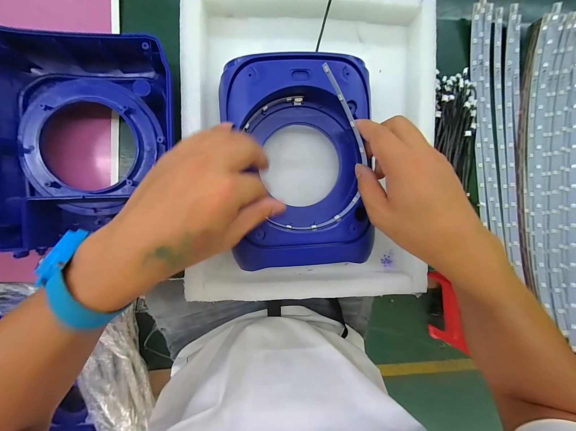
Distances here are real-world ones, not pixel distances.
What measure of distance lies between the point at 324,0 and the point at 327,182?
205mm

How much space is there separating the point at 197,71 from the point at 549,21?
475 mm

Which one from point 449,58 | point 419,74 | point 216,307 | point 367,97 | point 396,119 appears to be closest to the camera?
point 396,119

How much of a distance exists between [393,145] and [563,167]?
347mm

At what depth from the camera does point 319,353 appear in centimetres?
35.5

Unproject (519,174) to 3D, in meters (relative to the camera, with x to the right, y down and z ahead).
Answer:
(0.333, -0.058, 0.350)

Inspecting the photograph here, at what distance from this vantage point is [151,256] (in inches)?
6.53

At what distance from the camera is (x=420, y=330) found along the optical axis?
1054mm

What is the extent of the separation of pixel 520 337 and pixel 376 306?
1056mm

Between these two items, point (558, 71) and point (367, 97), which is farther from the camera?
point (558, 71)

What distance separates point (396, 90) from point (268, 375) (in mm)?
412

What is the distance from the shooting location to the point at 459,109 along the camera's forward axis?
0.33 meters

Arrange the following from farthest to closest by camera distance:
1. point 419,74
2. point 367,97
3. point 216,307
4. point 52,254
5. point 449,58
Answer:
point 216,307 → point 449,58 → point 419,74 → point 367,97 → point 52,254

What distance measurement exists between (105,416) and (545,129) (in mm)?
1307

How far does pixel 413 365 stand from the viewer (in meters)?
1.10

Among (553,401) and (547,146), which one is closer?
(553,401)

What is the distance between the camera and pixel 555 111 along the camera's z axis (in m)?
0.35

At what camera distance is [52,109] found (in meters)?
0.26

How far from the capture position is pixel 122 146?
1.007 ft

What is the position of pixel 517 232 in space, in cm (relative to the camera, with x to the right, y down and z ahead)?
(32.9, 2.4, 34.9)

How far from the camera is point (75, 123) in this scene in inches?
11.72

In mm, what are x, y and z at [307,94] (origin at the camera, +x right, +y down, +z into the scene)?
(22, -134, 271)

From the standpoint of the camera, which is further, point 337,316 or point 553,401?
point 337,316
